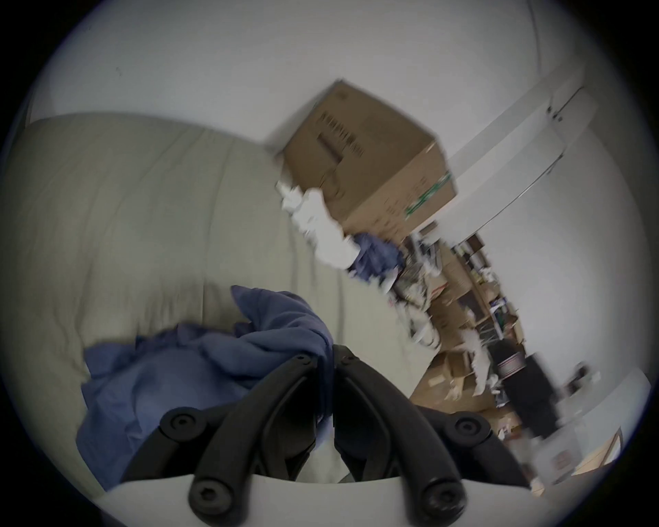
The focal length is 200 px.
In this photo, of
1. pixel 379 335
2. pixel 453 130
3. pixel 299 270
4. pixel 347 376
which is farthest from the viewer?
pixel 453 130

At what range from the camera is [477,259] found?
7.519 ft

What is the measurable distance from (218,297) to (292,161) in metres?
0.76

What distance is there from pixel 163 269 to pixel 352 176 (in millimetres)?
593

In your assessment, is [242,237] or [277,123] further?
[277,123]

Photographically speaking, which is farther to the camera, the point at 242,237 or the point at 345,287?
the point at 345,287

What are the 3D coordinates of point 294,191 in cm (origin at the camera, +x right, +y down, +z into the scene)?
(-12.7, -26.6, 67.1)

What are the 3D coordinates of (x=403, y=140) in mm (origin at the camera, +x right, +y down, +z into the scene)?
(224, -377, 487)

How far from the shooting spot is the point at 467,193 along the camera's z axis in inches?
82.23

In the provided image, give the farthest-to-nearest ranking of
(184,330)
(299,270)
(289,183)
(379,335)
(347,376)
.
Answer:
(289,183)
(379,335)
(299,270)
(184,330)
(347,376)

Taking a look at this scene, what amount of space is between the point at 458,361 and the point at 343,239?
1083 mm

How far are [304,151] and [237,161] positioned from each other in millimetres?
328

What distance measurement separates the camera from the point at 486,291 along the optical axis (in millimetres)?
1858

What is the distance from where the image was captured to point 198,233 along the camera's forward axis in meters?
0.34

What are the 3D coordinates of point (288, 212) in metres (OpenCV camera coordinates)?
(-0.130, -0.167, 0.602)

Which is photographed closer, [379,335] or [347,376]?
[347,376]

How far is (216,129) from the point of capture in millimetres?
622

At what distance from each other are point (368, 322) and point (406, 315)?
0.929ft

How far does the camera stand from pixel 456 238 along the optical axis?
238.4cm

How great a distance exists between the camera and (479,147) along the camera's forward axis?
137.6 centimetres

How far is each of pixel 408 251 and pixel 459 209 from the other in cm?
200.3

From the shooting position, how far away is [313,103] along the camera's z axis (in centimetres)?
73.0

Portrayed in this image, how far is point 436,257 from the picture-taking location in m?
1.19
